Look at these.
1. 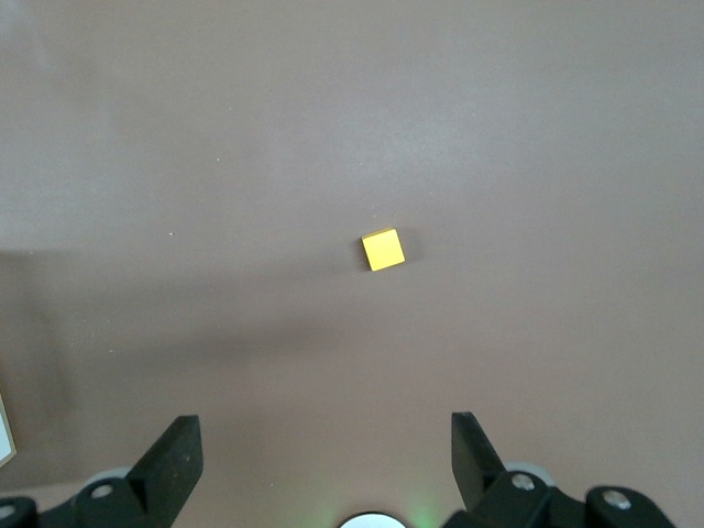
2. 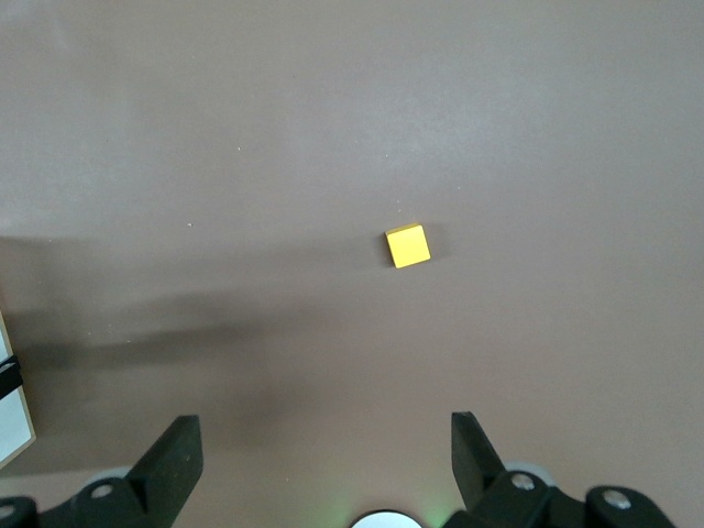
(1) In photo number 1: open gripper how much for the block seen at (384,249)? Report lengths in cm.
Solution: 5.1
